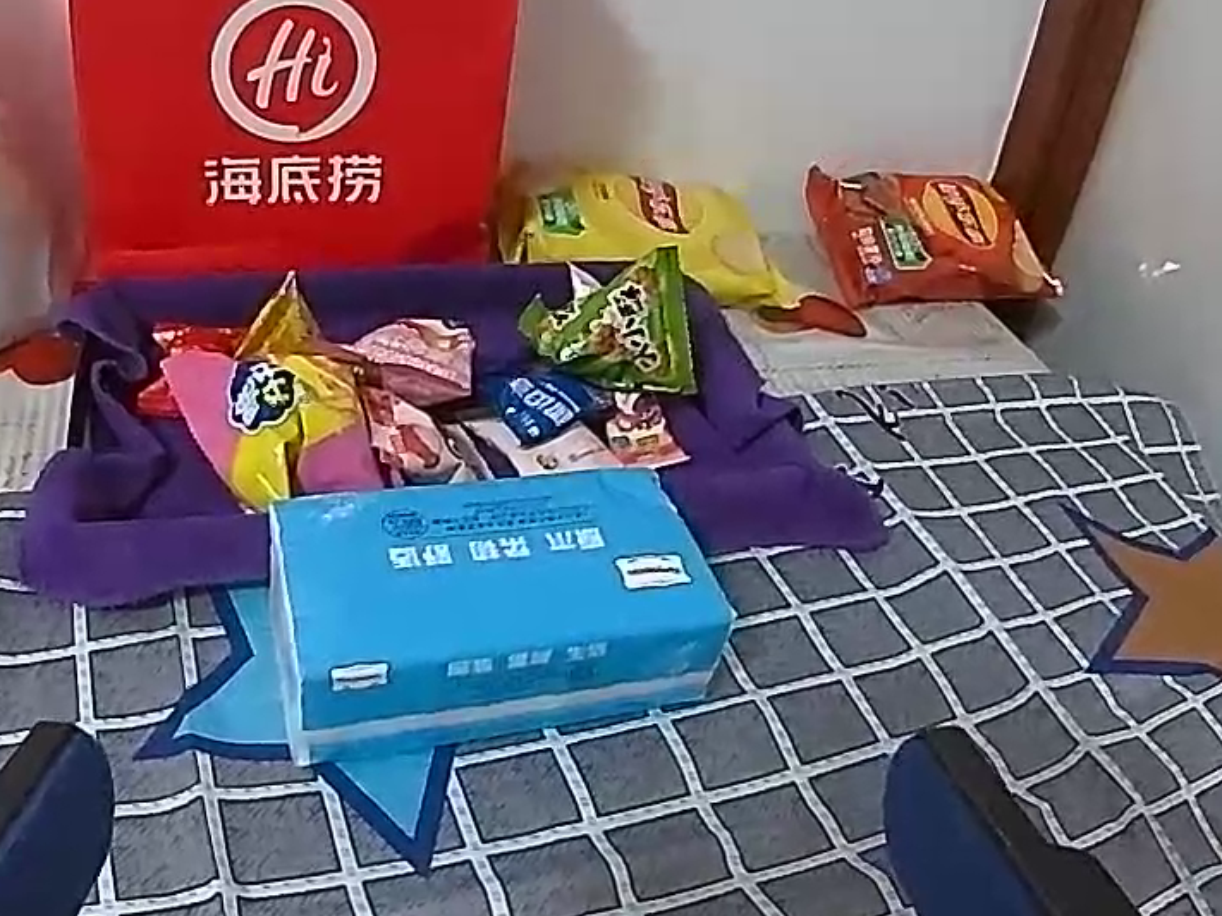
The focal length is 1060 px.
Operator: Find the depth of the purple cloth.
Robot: 43.3 centimetres
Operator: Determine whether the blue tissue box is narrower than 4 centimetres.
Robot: Nope
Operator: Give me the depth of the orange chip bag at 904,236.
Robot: 70.1 centimetres
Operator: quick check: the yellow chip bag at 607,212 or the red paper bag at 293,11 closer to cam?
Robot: The red paper bag
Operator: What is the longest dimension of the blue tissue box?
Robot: 15.7 centimetres
